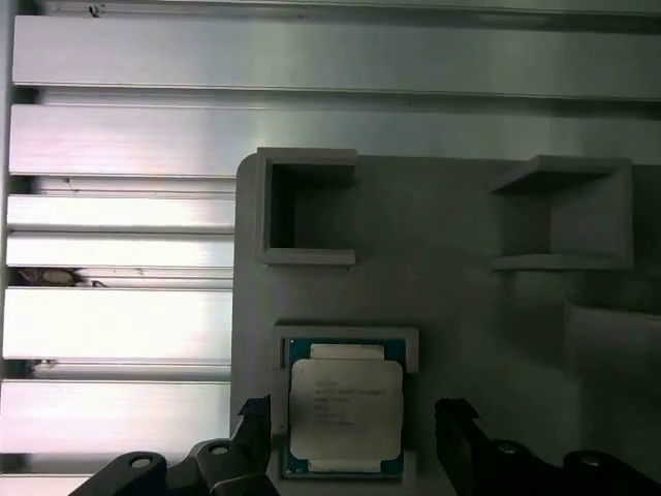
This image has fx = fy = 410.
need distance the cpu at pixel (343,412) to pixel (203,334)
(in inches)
3 inches
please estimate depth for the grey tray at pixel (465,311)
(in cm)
17 centimeters
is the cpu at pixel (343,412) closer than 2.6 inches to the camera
no
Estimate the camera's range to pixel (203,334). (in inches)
7 inches
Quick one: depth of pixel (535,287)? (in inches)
7 inches
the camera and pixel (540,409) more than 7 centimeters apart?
yes
